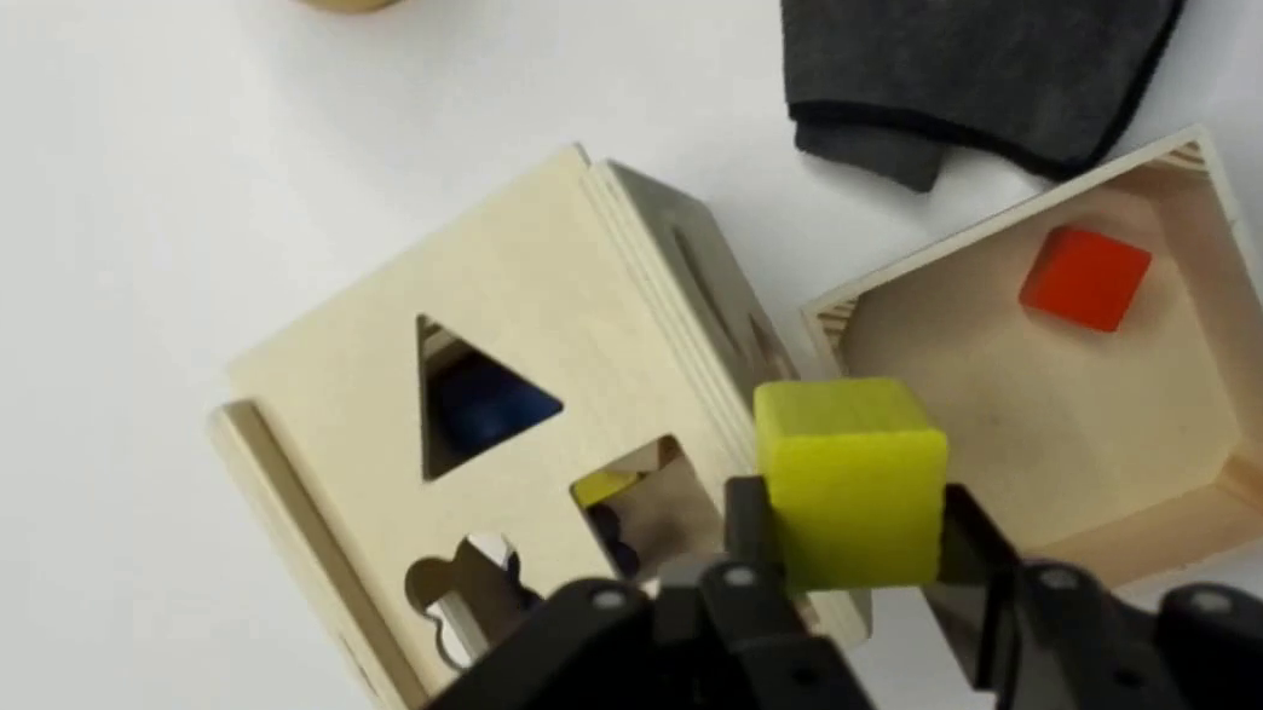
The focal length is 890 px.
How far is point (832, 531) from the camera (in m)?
0.158
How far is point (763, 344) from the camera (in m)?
0.304
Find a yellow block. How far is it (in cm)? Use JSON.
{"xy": [857, 501], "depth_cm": 15.6}
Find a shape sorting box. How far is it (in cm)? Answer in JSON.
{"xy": [542, 266], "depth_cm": 23.7}
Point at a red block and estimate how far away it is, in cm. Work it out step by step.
Pixel: (1088, 278)
Edges: (1035, 258), (1133, 297)
Apparent size = sqrt((1133 - 1035)^2 + (297 - 258)^2) = 105 px
True size ≈ 3.4 cm
Distance from the camera = focal length * true size / apparent size = 890 * 3.4 / 105 = 28.8 cm
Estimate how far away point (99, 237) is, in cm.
41.7
